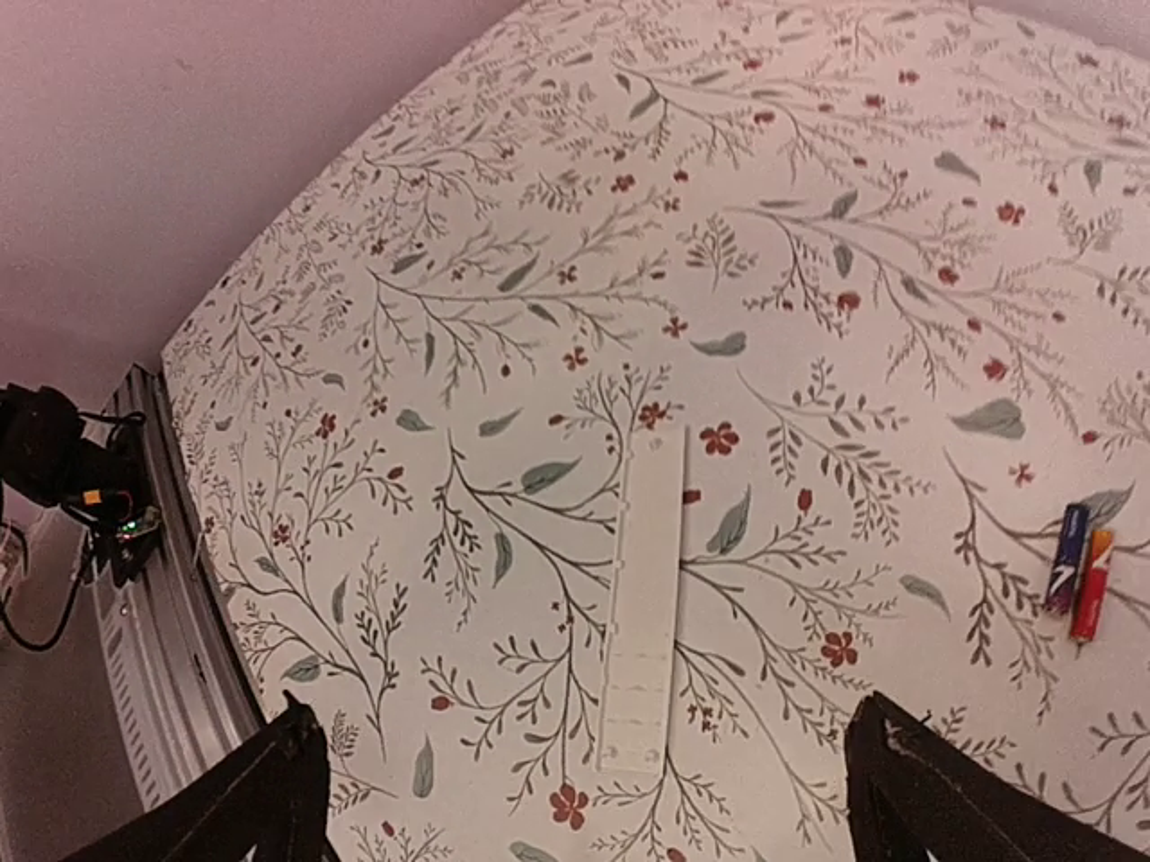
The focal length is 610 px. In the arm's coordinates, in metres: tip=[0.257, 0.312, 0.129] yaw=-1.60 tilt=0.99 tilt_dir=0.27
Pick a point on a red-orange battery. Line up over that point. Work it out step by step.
Red-orange battery: at (1091, 591)
Where the gripper would land: (740, 722)
Offset right in the image ~ 0.141 m
Offset up in the image ~ 0.021 m
Image right, in the arm's axes = (cos(yaw), sin(yaw)) = (cos(-1.60), sin(-1.60)) = (-0.029, -1.000)
Image up, in the arm's axes = (-sin(yaw), cos(yaw)) = (1.000, -0.029)
Move = offset right * image right + offset up * image up = 0.141 * (-0.029, -1.000) + 0.021 * (1.000, -0.029) = (0.017, -0.142) m
New position = tip + move = (0.257, 0.312) + (0.017, -0.142) = (0.274, 0.170) m
Distance to move = sqrt(0.017**2 + (-0.142)**2) = 0.143 m
Lined up already (within 0.02 m)? 0.143 >= 0.02, so no
